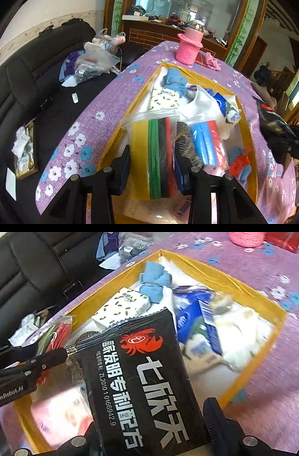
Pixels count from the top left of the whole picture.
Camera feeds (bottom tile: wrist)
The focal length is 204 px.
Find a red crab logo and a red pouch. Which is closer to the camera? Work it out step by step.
Red crab logo: pixel (141, 343), depth ≈ 11.0 cm
Red pouch: pixel (286, 233), depth ≈ 33.2 cm
Comparison: 11.0 < 33.2
Closer to the camera: red crab logo
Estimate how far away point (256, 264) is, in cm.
31.0
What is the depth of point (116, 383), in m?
0.10
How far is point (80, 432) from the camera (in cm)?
18.5
